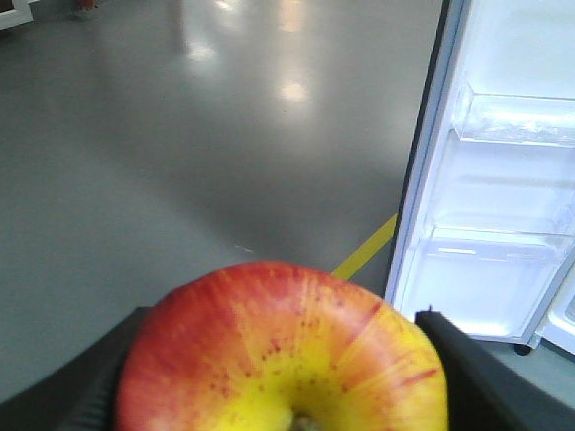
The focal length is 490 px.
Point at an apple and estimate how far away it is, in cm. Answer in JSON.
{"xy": [283, 376], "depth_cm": 9.0}
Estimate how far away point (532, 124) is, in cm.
82.1
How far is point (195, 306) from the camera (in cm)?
9.4
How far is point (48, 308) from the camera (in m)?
1.429
